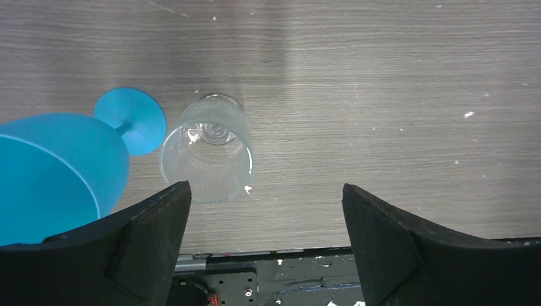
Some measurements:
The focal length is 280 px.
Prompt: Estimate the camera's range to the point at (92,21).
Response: Estimated at 255 millimeters.

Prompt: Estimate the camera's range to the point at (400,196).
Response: Estimated at 363 millimeters.

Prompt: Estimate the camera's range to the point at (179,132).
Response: Estimated at 195 millimeters.

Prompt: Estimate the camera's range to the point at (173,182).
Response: Estimated at 206 millimeters.

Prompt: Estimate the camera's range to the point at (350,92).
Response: Estimated at 303 millimeters.

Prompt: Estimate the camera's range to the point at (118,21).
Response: Estimated at 257 millimeters.

